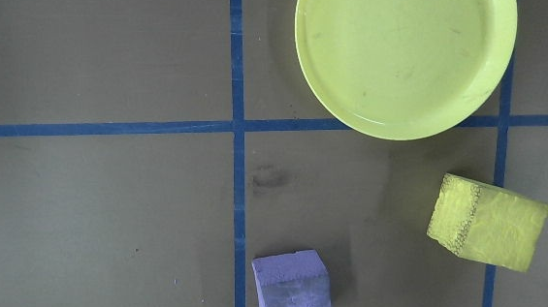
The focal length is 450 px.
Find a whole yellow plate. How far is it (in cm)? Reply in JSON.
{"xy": [406, 20], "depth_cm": 37.5}
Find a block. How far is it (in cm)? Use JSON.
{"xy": [292, 282], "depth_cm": 35.1}
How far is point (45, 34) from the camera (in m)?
0.363
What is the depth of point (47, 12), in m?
0.360
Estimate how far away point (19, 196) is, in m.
0.385
